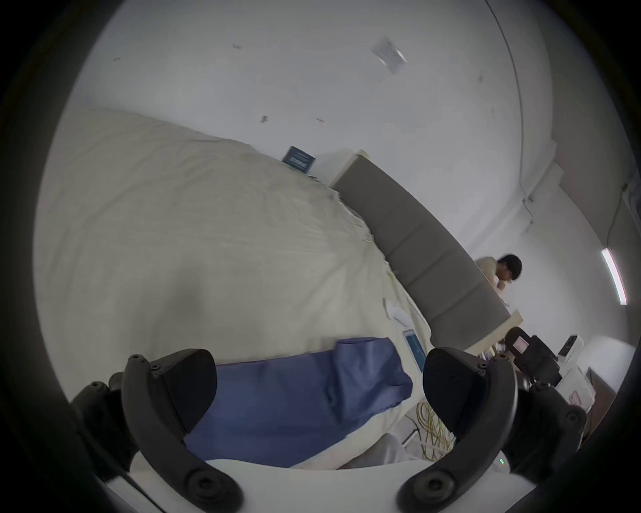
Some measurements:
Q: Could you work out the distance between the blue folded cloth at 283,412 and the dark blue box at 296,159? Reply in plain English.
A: The blue folded cloth at 283,412 and the dark blue box at 296,159 are 116.3cm apart.
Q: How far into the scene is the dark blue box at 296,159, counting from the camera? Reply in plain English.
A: The estimated depth of the dark blue box at 296,159 from the camera is 103.5cm.
